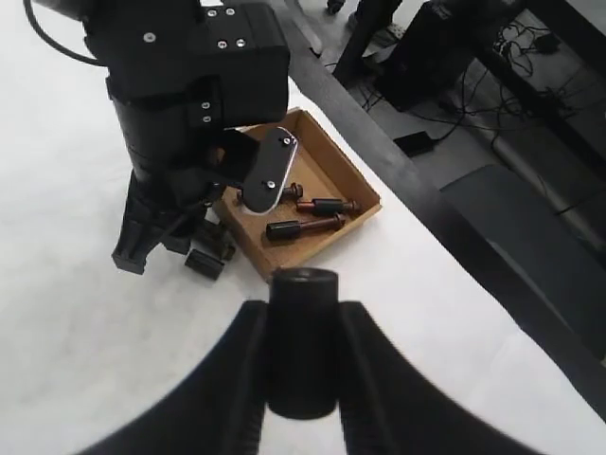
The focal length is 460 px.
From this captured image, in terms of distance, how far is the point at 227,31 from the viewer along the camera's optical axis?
254 millimetres

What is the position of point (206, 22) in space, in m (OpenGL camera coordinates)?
(-0.053, 0.099, -0.253)

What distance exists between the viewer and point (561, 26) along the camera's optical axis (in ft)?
3.551

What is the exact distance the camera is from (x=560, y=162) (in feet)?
6.317

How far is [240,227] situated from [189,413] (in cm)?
38.0

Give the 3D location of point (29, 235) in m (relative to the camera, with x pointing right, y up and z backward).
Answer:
(-0.240, -0.026, -0.411)

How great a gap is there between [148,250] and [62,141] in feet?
0.679

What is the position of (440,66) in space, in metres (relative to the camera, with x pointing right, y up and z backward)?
(0.490, 0.499, -1.680)

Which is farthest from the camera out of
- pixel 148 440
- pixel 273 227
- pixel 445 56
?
pixel 445 56

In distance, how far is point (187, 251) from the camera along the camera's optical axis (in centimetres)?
41.2

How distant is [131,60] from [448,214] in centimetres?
45.7

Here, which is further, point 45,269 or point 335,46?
point 335,46

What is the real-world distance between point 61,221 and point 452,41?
1464 mm

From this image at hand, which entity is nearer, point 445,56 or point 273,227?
point 273,227

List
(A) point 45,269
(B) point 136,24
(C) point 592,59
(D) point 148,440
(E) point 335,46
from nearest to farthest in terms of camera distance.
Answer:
1. (D) point 148,440
2. (B) point 136,24
3. (A) point 45,269
4. (C) point 592,59
5. (E) point 335,46

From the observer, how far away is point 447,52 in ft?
5.302

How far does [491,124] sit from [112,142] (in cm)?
173.2

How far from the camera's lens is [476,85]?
200.5cm

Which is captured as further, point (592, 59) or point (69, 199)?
point (592, 59)

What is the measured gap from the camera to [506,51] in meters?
2.117

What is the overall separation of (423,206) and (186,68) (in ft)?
1.334

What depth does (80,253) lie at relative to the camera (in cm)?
41.7

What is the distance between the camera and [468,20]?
1.577m
